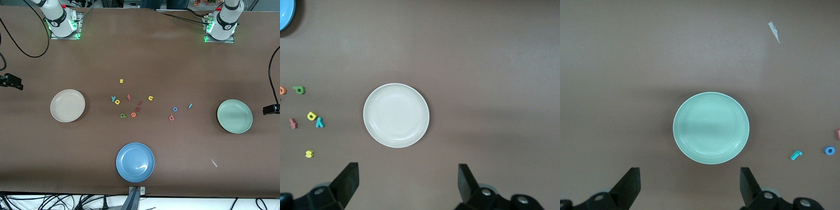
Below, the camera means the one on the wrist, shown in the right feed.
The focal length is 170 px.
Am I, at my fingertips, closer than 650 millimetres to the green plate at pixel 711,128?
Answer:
yes
